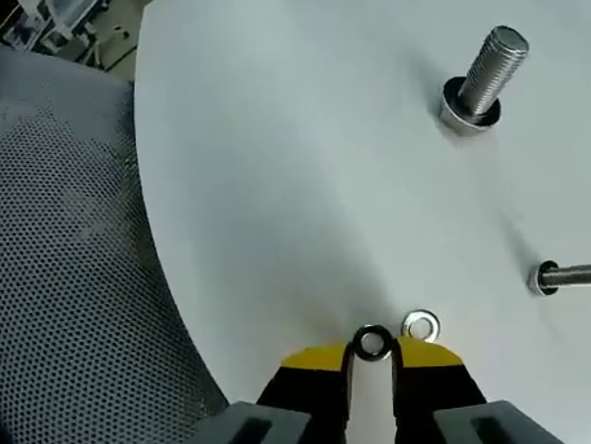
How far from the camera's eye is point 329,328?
0.124 m

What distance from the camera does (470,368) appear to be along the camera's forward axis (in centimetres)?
10.3

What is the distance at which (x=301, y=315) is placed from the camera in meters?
0.129

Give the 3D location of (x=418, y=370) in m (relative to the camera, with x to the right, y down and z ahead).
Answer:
(0.038, 0.050, 0.074)

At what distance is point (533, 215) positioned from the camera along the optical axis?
110mm

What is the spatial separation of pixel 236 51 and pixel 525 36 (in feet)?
0.824

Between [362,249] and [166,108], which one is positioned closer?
[362,249]

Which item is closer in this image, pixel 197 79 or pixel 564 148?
pixel 564 148

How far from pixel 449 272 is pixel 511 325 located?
4.9 cm

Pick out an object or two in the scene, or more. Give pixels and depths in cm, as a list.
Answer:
- washer [373, 343]: 11.7 cm
- white counter [291, 143]: 15.0 cm
- smaller bolt [580, 276]: 6.5 cm

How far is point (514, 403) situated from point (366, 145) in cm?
17.2

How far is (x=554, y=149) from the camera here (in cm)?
11.3

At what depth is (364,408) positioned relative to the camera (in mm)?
111

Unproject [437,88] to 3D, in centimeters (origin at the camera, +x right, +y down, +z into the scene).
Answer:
(8.4, -8.5, 13.9)

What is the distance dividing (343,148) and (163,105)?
0.486 ft

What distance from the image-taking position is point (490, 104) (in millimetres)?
105

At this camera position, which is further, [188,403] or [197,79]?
[197,79]

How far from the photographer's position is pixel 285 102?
6.19 inches
